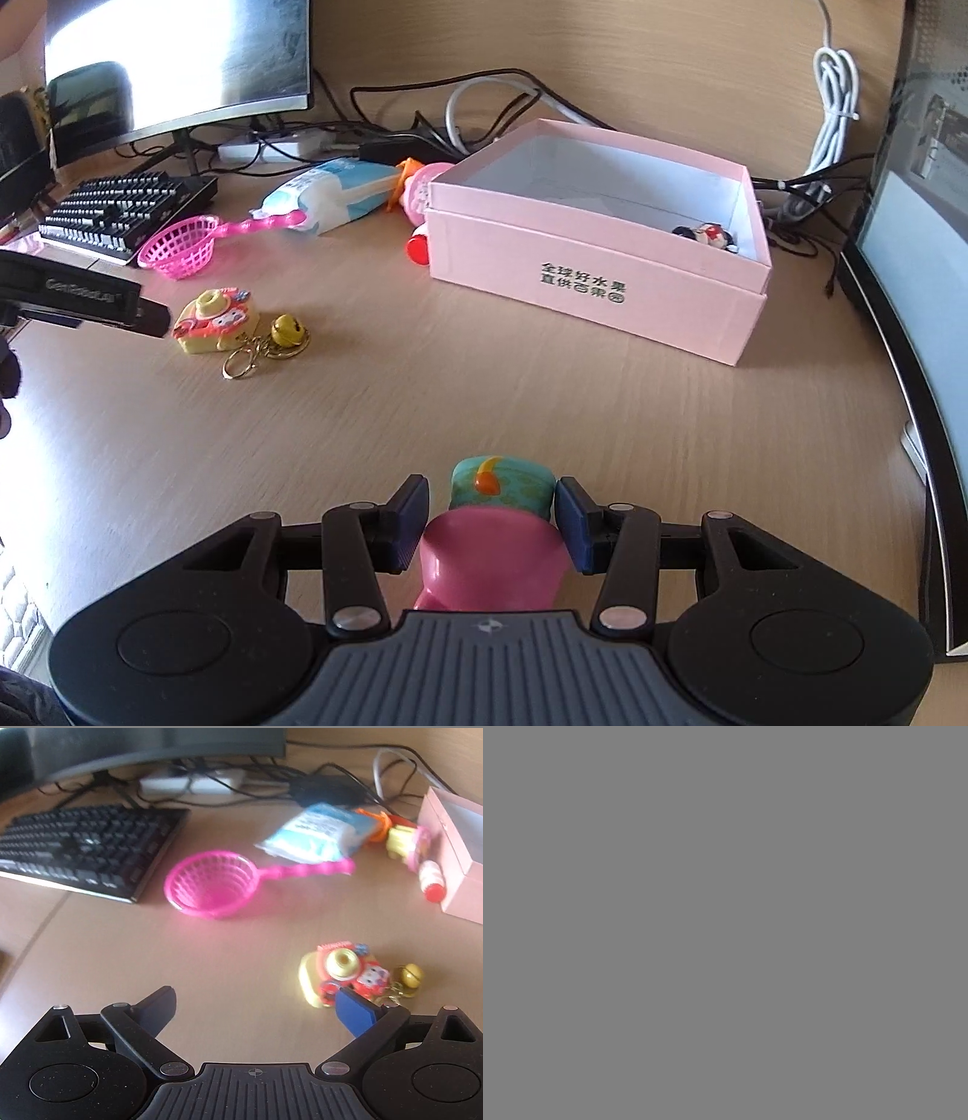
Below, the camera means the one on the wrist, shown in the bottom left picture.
The distance between the camera and the pink strainer seen at 213,885 comes out to 259 mm.
The camera is separated from the camera-shaped keychain seen at 343,974 by 165 mm.
From where the picture was taken, the surface at 350,1063 is about 62 mm away.
In this image, the keyboard seen at 82,851 is behind the bench seen at 108,945 by roughly 46 mm.
Seen from the camera, the surface at 394,976 lies at a depth of 183 mm.
The distance from the camera to the surface at 378,891 is 245 mm.
Judging by eye, the surface at 23,979 is 206 mm from the camera.
The segment joining the keyboard seen at 82,851 and the pink strainer seen at 213,885 has a length of 168 mm.
